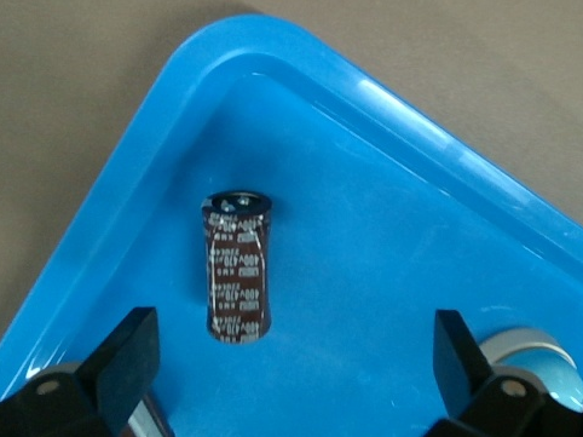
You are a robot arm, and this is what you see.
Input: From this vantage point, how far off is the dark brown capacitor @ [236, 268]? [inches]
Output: roughly 7.6 in
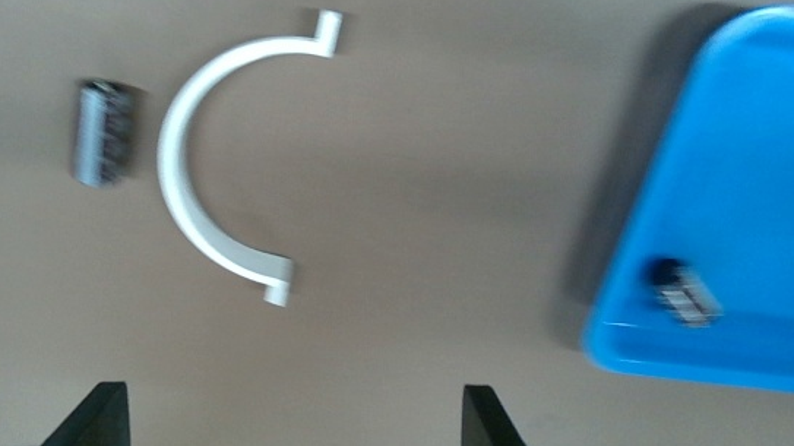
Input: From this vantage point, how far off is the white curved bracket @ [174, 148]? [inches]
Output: roughly 14.0 in
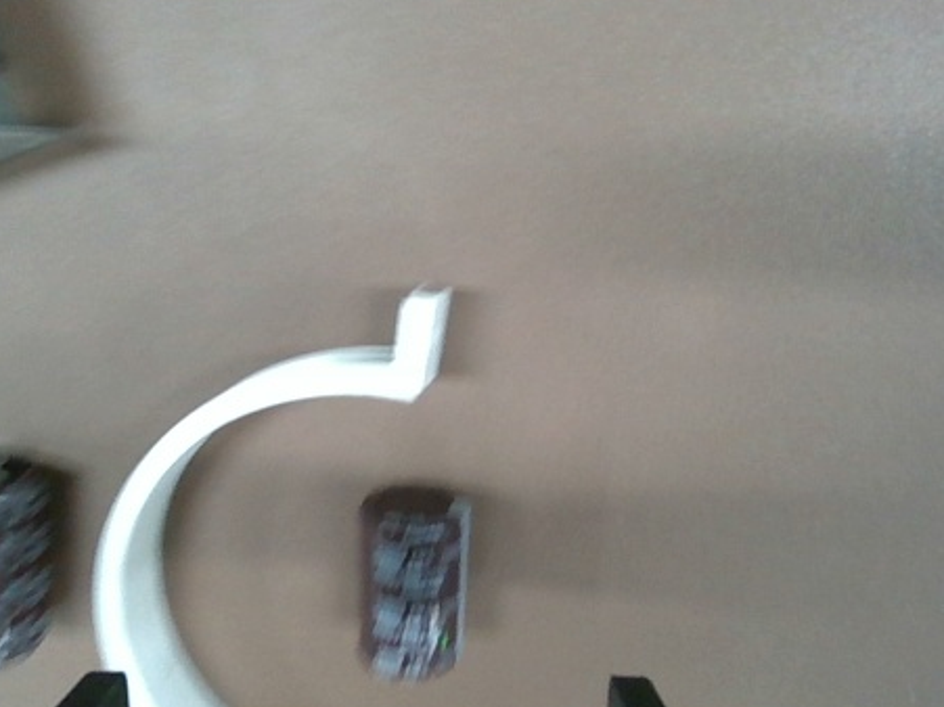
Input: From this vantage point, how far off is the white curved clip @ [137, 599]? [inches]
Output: roughly 9.8 in
